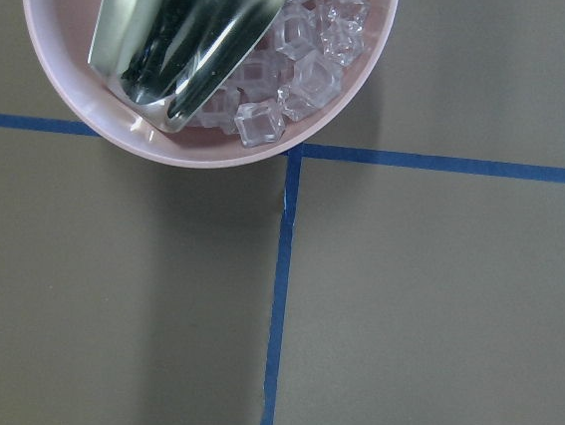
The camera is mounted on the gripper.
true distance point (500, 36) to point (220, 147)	0.206 meters
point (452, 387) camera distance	0.334 meters
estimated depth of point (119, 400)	0.366 meters
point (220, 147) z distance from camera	0.287 meters
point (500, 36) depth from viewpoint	0.311 meters
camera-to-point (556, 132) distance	0.312 meters
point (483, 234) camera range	0.323 meters
